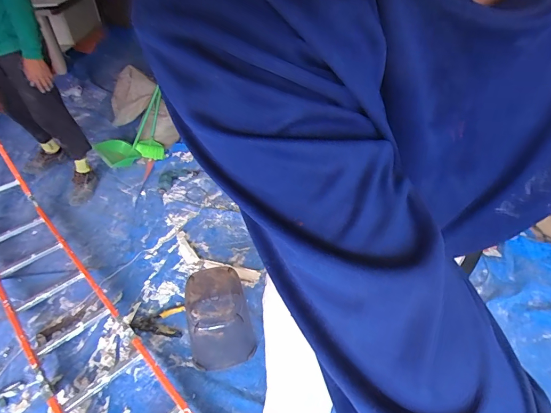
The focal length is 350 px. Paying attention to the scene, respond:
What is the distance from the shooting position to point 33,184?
2399 millimetres

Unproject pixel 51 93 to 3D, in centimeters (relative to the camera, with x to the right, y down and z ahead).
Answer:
(-134.9, -68.3, 213.5)

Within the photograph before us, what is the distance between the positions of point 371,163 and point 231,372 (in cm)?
135.8

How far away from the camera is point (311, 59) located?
165mm

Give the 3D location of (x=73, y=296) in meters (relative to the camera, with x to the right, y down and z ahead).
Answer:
(-0.954, 0.426, 1.668)

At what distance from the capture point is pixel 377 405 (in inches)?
6.49

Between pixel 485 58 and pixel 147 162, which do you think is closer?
pixel 485 58

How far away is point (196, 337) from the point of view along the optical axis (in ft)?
4.703

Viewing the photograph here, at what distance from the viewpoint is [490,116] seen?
0.927 feet

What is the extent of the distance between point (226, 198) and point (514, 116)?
2.031m

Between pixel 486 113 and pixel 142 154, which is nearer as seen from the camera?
pixel 486 113

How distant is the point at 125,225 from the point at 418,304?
7.078ft

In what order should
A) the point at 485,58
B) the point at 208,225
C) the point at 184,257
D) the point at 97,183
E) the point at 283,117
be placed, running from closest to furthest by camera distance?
the point at 283,117, the point at 485,58, the point at 184,257, the point at 208,225, the point at 97,183

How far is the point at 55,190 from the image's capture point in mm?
2355

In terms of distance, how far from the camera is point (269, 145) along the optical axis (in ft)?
0.547

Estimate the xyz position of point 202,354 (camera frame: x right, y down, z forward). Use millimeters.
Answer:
(-291, 593, 1415)

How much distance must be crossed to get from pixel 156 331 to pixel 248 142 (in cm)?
152.9

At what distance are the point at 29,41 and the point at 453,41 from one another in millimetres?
2352

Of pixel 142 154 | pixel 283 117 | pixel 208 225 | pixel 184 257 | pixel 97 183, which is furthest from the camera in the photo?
pixel 142 154

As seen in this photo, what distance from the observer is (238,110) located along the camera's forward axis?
16.8cm

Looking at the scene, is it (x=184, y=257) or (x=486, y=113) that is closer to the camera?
(x=486, y=113)

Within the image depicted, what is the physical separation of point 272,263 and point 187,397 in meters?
1.290

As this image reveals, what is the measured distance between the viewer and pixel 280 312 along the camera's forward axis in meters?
0.655
